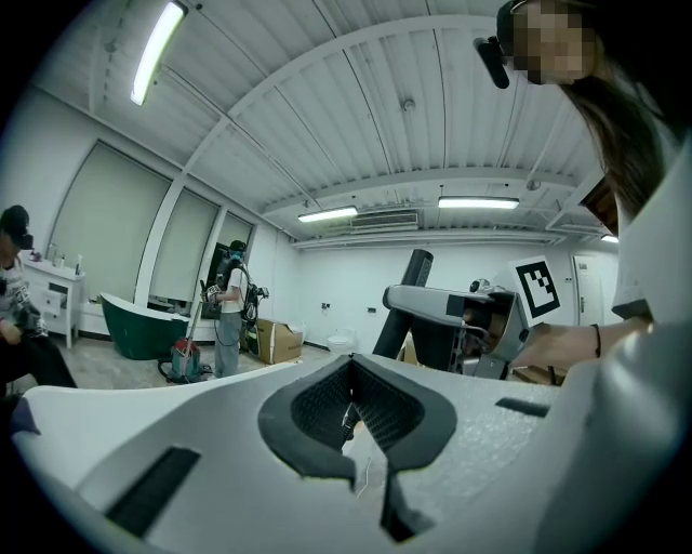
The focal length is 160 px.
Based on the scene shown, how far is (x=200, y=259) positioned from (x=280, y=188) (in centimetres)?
192.8

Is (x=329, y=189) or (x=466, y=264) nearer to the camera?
(x=329, y=189)

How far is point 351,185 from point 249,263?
8.353 feet

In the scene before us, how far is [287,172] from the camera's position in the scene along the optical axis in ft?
6.407

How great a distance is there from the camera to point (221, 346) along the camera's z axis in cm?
130.9

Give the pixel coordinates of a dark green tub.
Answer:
(134, 331)

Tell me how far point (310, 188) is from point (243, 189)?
135.9cm

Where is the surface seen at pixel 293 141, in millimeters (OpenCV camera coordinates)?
(-672, -1702, 1651)

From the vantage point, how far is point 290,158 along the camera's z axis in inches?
76.38

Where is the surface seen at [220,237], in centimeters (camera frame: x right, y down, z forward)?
(-246.7, -76.1, 266.4)

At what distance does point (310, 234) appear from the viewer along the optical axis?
429.8 centimetres

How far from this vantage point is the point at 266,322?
2.421 metres

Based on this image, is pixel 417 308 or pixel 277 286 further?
pixel 277 286

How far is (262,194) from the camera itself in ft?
9.082

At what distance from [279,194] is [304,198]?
54.3cm

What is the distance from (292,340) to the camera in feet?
8.979

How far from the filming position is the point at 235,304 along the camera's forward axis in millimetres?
1405

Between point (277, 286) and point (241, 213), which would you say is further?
point (277, 286)
